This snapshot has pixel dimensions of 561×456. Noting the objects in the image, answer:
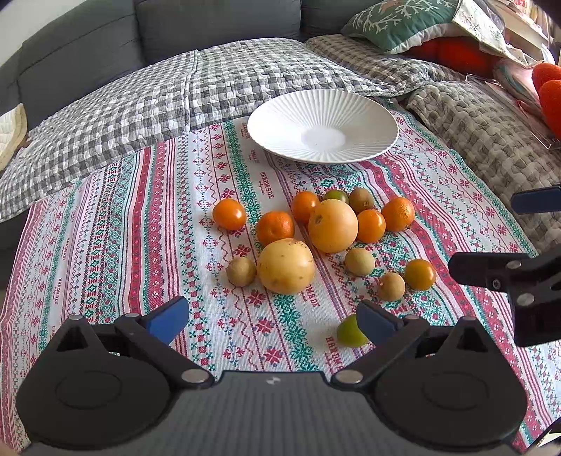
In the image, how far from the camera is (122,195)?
34.1cm

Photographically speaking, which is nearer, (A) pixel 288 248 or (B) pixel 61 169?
(A) pixel 288 248

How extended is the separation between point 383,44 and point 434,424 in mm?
727

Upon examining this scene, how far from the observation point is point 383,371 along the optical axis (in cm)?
6.1

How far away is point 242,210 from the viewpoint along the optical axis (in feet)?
0.914

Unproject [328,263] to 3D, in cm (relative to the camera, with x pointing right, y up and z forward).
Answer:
(5.5, -2.3, 25.2)

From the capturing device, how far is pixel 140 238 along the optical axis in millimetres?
286

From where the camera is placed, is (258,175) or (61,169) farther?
(61,169)

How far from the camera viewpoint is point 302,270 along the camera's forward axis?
221mm

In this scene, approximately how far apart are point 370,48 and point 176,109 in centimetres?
54.1

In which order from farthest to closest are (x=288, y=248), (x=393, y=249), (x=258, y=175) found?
(x=258, y=175) > (x=393, y=249) > (x=288, y=248)

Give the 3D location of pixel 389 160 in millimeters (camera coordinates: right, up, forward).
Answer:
(176, 119, 354)

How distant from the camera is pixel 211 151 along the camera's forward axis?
390mm

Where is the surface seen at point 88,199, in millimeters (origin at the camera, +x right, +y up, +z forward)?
(-299, 65, 343)

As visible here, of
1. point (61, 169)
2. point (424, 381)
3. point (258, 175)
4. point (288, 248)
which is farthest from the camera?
point (61, 169)

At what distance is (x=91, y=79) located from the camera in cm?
64.6

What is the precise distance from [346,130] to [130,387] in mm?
435

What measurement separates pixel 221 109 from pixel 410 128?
0.346m

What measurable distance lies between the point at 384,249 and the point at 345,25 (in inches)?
34.82

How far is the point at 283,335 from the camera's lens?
0.212m

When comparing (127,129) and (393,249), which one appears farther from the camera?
(127,129)

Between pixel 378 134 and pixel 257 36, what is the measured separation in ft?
2.157

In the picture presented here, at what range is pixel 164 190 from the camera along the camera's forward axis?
340 millimetres
